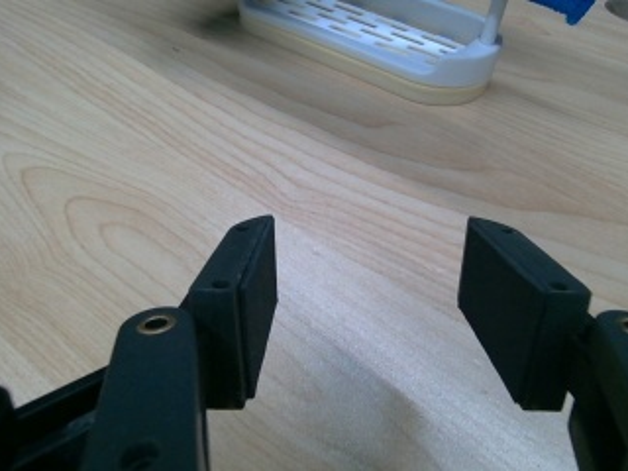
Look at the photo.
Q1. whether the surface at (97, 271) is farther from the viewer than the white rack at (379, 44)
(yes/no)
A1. No

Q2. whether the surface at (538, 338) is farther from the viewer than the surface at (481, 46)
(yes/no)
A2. No

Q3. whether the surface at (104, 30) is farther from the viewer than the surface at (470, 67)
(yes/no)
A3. Yes

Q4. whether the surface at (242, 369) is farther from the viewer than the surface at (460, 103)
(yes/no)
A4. No

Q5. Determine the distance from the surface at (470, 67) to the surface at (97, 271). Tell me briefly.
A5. Around 190 mm.

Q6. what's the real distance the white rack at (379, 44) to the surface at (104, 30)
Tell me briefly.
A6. Somewhere around 168 mm.

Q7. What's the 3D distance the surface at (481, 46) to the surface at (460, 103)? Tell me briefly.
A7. 29 mm or so.

